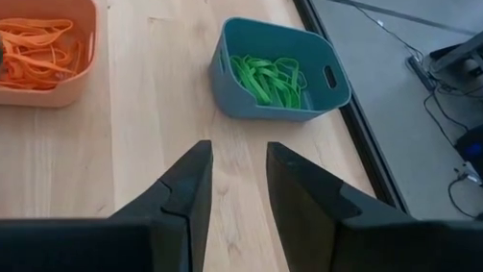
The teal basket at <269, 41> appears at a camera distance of 38.1cm.
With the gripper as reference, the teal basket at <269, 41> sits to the right.
